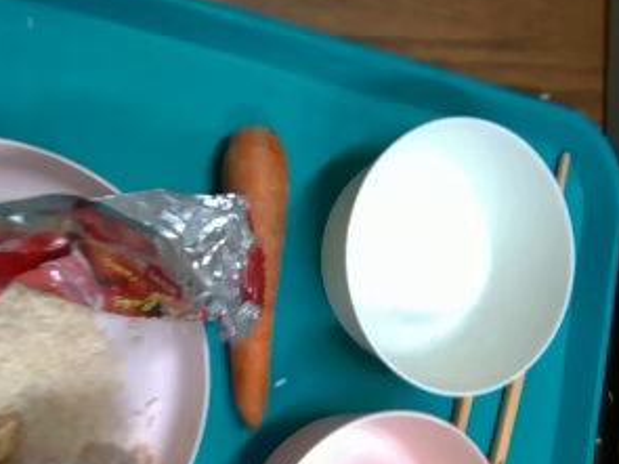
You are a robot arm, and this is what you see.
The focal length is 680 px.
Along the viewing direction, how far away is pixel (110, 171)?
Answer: Approximately 282 mm
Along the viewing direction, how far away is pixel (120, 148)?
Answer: Approximately 284 mm
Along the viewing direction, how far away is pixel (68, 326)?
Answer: Approximately 262 mm
